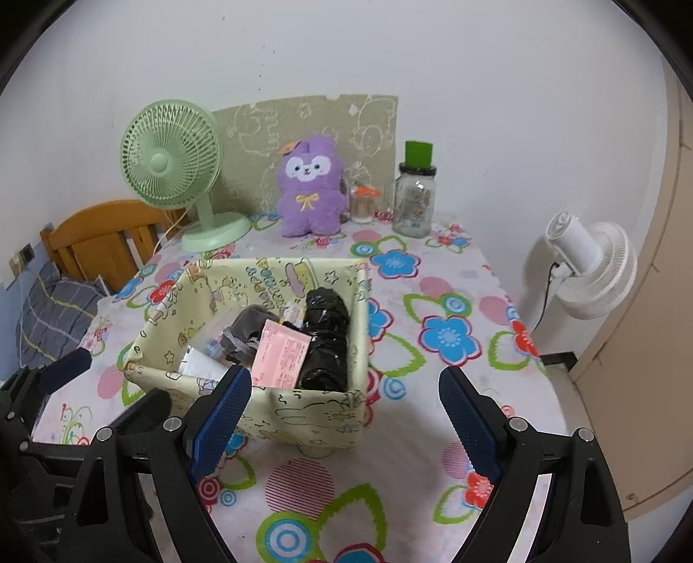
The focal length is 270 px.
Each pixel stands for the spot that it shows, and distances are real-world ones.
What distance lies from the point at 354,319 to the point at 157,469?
178mm

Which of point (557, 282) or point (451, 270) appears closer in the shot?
point (451, 270)

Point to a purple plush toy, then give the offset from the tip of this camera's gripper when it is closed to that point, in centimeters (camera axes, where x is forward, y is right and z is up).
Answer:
(310, 191), offset (35.2, -6.5, 23.9)

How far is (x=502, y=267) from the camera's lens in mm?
699

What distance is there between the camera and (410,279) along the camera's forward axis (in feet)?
1.315

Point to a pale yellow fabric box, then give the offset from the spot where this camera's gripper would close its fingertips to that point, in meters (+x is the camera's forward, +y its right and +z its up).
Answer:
(302, 411), offset (0.025, -0.027, -0.035)

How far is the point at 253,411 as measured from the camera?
162mm

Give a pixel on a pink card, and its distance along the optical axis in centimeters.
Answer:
(281, 356), 20.6 centimeters

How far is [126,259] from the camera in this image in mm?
697

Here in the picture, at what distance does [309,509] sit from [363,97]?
0.670 metres

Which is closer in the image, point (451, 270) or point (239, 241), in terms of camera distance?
point (451, 270)

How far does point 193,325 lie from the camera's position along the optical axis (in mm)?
259

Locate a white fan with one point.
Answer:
[593,268]

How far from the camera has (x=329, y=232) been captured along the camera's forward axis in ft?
1.679

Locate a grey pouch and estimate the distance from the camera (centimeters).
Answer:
(241, 335), 22.0 centimeters

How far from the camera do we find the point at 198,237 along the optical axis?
19.90 inches

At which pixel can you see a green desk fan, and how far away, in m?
[170,163], 0.339 m

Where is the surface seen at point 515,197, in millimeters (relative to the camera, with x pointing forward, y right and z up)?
(562, 450, 261)

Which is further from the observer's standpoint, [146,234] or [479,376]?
[146,234]

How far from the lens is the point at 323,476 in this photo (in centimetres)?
18.9

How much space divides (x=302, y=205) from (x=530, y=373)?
0.464 metres

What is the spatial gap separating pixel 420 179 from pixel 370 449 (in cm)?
43.2

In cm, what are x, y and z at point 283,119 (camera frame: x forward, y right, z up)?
(48.9, -13.5, 39.6)
